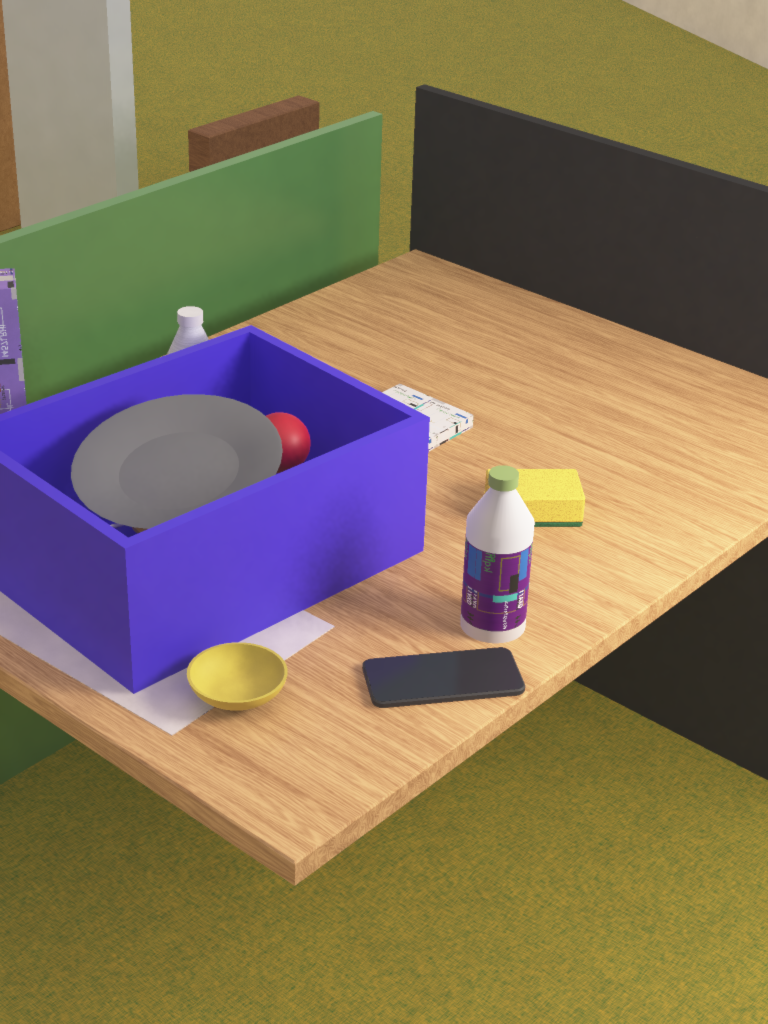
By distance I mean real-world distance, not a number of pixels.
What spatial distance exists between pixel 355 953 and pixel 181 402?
823 millimetres

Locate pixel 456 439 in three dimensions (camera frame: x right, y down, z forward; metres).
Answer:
(0.091, -0.091, 2.165)

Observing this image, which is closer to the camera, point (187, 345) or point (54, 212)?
point (187, 345)

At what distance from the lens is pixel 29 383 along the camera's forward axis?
230.2 centimetres

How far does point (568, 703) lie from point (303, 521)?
109.3 centimetres

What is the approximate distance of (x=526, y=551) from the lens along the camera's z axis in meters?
1.750

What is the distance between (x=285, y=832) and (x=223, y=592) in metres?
0.292

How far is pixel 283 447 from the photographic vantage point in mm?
1851

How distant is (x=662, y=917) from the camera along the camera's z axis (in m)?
2.356

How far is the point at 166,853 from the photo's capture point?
95.90 inches

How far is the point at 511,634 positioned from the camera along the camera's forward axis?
70.62 inches

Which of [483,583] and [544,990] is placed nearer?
[483,583]

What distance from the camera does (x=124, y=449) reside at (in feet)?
6.101

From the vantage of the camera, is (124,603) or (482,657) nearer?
(124,603)

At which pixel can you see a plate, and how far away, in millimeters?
[173,458], 1847 millimeters

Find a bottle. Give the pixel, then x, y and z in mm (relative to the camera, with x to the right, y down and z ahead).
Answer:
[497,561], at (114, 50, 1741)

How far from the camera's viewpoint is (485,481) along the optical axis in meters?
2.032

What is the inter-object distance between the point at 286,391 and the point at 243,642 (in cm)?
38.4

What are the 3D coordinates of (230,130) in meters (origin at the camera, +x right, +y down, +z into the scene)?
(-0.394, -0.980, 4.440)
